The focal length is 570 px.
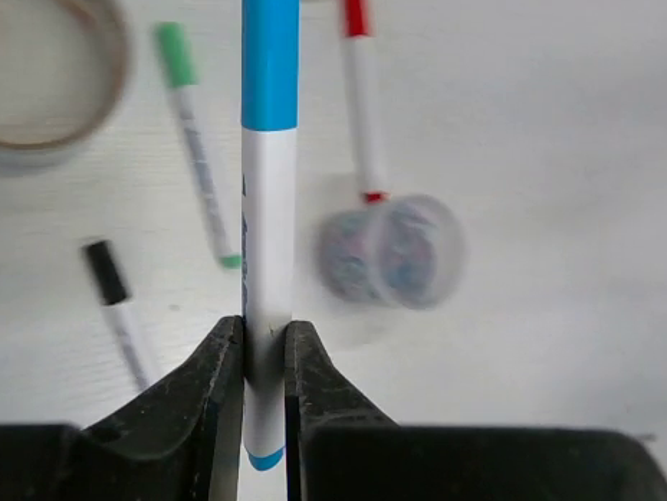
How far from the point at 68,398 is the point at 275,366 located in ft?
0.549

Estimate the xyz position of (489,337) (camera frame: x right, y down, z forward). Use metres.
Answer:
(0.102, 0.058, 0.380)

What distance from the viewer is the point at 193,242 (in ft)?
0.932

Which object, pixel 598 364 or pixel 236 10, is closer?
pixel 236 10

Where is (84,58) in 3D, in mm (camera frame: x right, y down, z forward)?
(-117, -90, 257)

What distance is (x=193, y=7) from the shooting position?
281mm

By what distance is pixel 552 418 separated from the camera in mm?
410

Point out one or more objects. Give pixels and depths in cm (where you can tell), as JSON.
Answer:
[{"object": "blue cap", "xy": [270, 62], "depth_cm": 11.6}, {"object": "beige tape roll", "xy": [9, 41], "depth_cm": 24.2}, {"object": "black-capped marker", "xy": [117, 307], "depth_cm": 26.4}, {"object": "round clear tub", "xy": [393, 252]}, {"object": "red-capped marker", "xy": [360, 91], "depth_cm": 32.5}, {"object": "green-capped marker", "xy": [199, 163], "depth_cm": 28.3}]

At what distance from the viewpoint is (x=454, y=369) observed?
14.46 inches

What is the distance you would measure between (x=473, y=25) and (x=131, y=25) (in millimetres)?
212

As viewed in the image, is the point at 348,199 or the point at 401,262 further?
the point at 348,199

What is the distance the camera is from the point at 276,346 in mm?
137

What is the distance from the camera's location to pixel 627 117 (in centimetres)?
43.8

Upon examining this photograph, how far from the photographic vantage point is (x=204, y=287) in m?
0.287

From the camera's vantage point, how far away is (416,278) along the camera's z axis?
303mm

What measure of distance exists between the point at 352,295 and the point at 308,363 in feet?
0.677

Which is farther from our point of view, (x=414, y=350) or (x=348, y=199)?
(x=414, y=350)

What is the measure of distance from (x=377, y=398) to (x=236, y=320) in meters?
0.220
